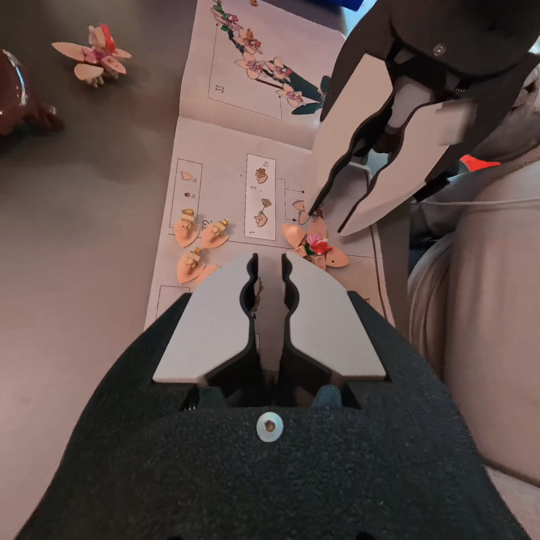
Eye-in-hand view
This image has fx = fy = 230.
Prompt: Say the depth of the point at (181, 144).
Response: Roughly 17.2 cm

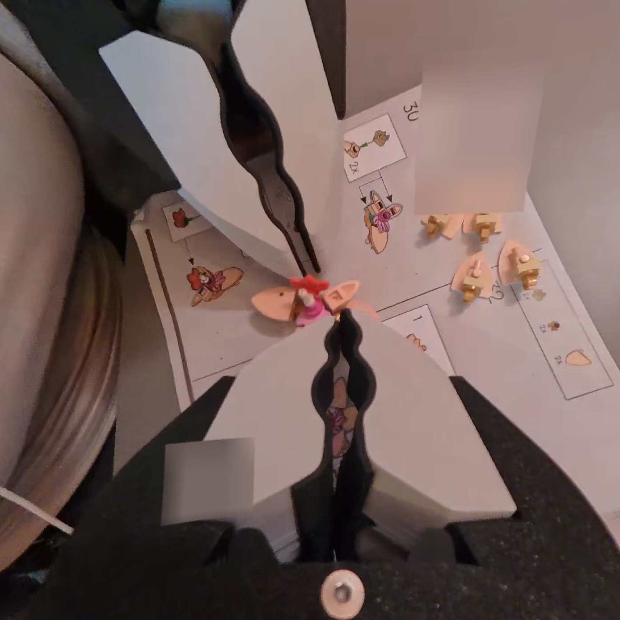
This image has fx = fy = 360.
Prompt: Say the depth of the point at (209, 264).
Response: Roughly 18.8 cm

